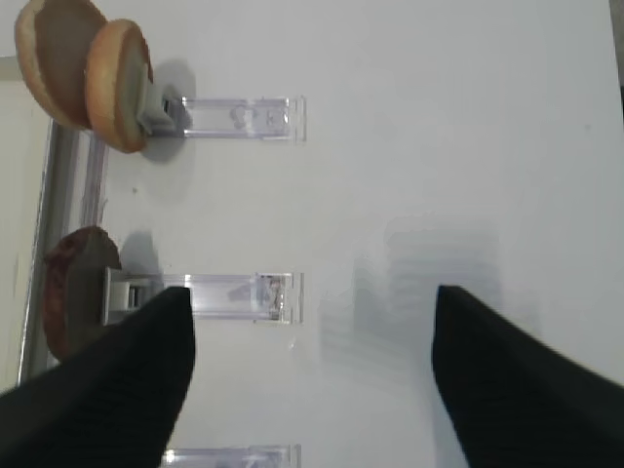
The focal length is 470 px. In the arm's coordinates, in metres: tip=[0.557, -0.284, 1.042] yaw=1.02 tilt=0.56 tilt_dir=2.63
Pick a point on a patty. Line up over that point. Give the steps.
Patty: at (73, 293)
Spot straight below the gripper: (318, 310)
Error right in the picture ≈ -0.149 m
Error up in the picture ≈ 0.010 m
Picture right, in the arm's axes = (cos(yaw), sin(yaw)) = (cos(1.02), sin(1.02)) = (0.523, 0.852)
Picture up, in the arm's axes = (-sin(yaw), cos(yaw)) = (-0.852, 0.523)
Move = error right × picture right + error up × picture up = -0.149 × (0.523, 0.852) + 0.010 × (-0.852, 0.523) = (-0.086, -0.122) m
Goal = tip + move = (0.557, -0.284) + (-0.086, -0.122) = (0.471, -0.406) m
Distance to move = √((-0.086)² + (-0.122)²) = 0.149 m
Lined up to begin with (within 0.02 m)? 0.149 ≥ 0.02, so no
